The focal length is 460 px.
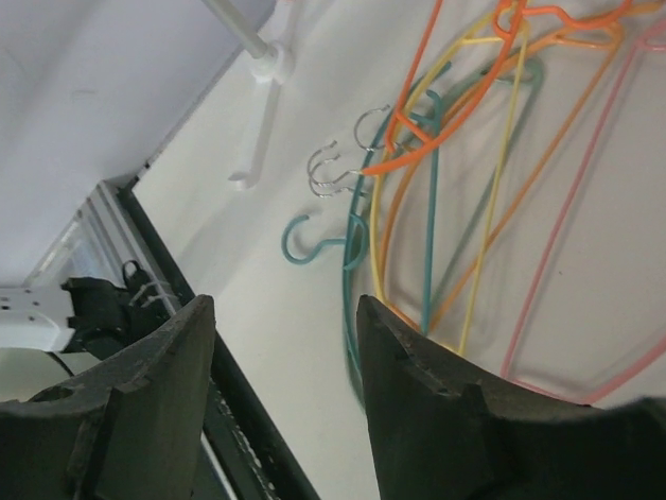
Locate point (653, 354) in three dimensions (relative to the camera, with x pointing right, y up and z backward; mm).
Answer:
(249, -81, -378)

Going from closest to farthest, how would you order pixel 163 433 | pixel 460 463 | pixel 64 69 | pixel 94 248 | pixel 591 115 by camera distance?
pixel 460 463 < pixel 163 433 < pixel 591 115 < pixel 64 69 < pixel 94 248

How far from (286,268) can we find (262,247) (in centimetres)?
4.8

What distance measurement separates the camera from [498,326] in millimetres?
432

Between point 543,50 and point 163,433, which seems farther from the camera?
point 543,50

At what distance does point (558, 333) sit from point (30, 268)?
847mm

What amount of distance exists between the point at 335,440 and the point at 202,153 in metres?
0.439

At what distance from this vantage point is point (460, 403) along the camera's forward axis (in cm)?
6.9

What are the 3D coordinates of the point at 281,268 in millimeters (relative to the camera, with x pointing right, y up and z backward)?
(-64, -22, -554)

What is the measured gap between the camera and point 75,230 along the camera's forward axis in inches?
29.95

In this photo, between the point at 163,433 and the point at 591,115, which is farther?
the point at 591,115

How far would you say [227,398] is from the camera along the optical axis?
1.788 ft

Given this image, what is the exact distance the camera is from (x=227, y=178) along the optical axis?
1.969 feet

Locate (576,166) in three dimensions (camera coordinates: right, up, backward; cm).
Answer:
(22.0, 7.6, -43.7)

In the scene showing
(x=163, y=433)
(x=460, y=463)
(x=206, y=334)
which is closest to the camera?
(x=460, y=463)

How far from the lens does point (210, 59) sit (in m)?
0.743

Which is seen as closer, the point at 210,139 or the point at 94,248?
the point at 210,139

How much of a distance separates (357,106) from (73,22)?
40.1cm

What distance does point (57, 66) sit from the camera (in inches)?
23.79

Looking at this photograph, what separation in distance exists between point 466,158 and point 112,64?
0.525 meters

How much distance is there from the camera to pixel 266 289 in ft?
1.829

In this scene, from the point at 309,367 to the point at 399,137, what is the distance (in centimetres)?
27.6

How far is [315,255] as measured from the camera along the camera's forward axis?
0.534 m
